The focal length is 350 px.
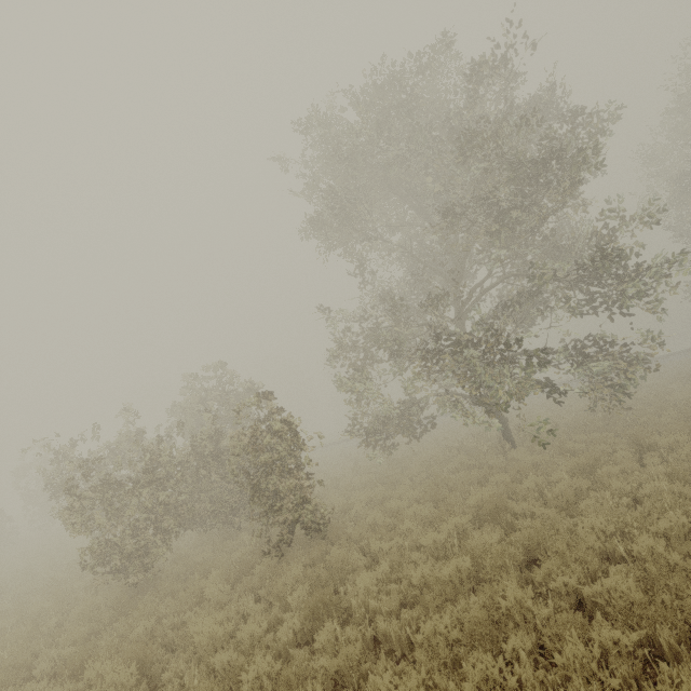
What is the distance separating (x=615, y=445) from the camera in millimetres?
10719

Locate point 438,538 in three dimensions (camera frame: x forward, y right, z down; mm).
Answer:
(7340, 1984, 4094)

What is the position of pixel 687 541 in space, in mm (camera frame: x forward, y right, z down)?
(5500, 5440, 3120)

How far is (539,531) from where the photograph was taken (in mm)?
6379

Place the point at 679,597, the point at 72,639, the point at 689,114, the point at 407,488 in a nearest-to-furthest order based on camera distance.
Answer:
the point at 679,597, the point at 72,639, the point at 407,488, the point at 689,114

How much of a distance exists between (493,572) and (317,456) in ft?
88.6

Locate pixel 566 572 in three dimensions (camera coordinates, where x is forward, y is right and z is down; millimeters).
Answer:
(5234, 3345, 3443)

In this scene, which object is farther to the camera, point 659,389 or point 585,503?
point 659,389

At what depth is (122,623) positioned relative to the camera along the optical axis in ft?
25.7

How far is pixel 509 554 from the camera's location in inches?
239

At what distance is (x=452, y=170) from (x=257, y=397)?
9.41 meters

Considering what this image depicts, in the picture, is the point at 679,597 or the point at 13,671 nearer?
the point at 679,597

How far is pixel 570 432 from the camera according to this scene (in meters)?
14.6

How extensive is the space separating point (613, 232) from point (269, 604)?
47.3 ft

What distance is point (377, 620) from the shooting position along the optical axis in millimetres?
5426

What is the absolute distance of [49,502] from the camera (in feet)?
89.1

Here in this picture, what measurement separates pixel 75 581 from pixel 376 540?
36.2ft

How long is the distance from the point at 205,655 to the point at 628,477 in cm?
983

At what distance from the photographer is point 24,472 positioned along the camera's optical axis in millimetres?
27453

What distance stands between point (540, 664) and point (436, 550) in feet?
13.9

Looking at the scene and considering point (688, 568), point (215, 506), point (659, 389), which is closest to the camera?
point (688, 568)

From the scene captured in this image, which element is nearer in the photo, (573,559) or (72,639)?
(573,559)

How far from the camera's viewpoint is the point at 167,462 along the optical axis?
11852mm
